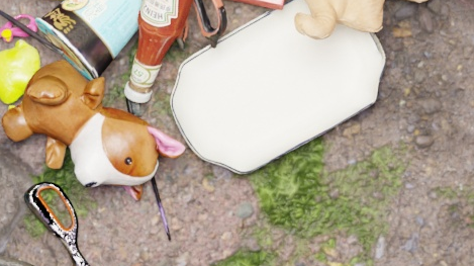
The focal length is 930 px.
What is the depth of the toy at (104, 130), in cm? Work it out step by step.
Edge pixels: (27, 84), (152, 180)
Real span ~ 18.8 cm
Apparent span = sqrt((152 - 27)**2 + (180 - 84)**2) = 158 px
Depth = focal length * real span / apparent span = 930 * 18.8 / 158 = 110.7 cm
